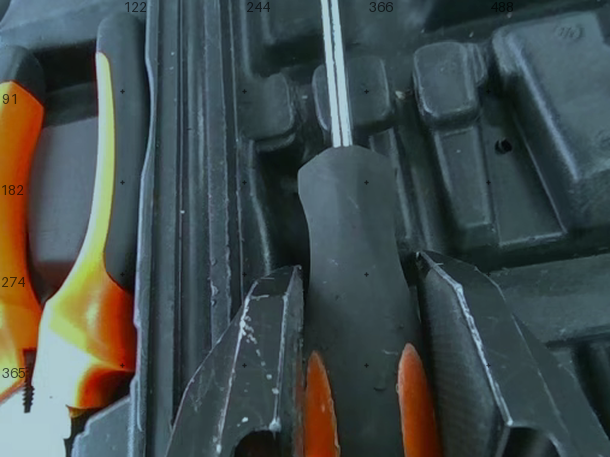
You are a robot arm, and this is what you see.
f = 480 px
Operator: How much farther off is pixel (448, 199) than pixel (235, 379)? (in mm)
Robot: By about 45 mm.
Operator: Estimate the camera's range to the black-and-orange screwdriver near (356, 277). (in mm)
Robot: Close to 86 mm.
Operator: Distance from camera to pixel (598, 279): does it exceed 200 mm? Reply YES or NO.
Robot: NO
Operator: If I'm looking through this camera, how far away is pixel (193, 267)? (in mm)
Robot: 103 mm or so.
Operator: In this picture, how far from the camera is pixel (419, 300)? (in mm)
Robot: It's 92 mm away.
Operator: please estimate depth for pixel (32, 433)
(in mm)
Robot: It's about 97 mm away.
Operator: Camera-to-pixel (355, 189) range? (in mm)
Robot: Somewhere near 96 mm.
